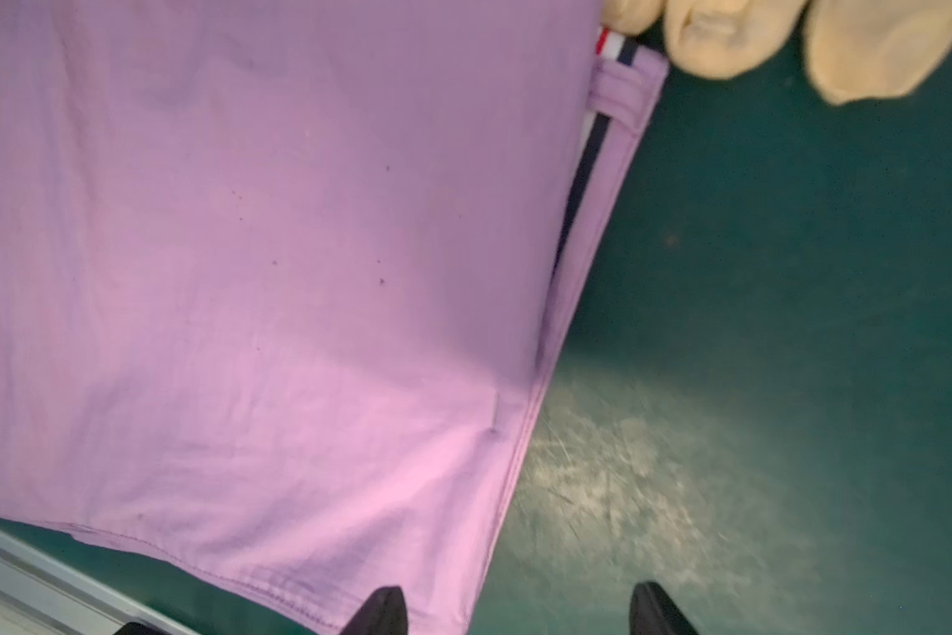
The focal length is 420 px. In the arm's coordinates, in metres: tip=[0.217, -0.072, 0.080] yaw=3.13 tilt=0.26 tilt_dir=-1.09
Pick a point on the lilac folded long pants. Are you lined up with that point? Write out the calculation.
Lilac folded long pants: at (222, 239)
Where the gripper would land: (546, 426)
Error right in the image ~ -0.115 m
Error up in the image ~ 0.067 m
Image right, in the arm's axes = (cos(yaw), sin(yaw)) = (cos(3.13), sin(3.13)) = (-1.000, 0.012)
Image up, in the arm's axes = (-sin(yaw), cos(yaw)) = (-0.012, -1.000)
Move = error right * image right + error up * image up = -0.115 * (-1.000, 0.012) + 0.067 * (-0.012, -1.000) = (0.114, -0.068) m
New position = tip + move = (0.217, -0.072) + (0.114, -0.068) = (0.331, -0.140) m
Length of the move = sqrt(0.114**2 + (-0.068)**2) = 0.133 m
Lined up (within 0.02 m)? 0.133 >= 0.02, so no
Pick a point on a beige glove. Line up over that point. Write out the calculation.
Beige glove: at (738, 5)
Where the gripper would land: (546, 426)
Error right in the image ~ 0.054 m
Error up in the image ~ 0.128 m
Image right, in the arm's axes = (cos(yaw), sin(yaw)) = (cos(3.13), sin(3.13)) = (-1.000, 0.012)
Image up, in the arm's axes = (-sin(yaw), cos(yaw)) = (-0.012, -1.000)
Move = error right * image right + error up * image up = 0.054 * (-1.000, 0.012) + 0.128 * (-0.012, -1.000) = (-0.056, -0.127) m
New position = tip + move = (0.217, -0.072) + (-0.056, -0.127) = (0.161, -0.199) m
Length of the move = sqrt((-0.056)**2 + (-0.127)**2) = 0.139 m
Lined up before the move (within 0.02 m)? 0.139 >= 0.02, so no
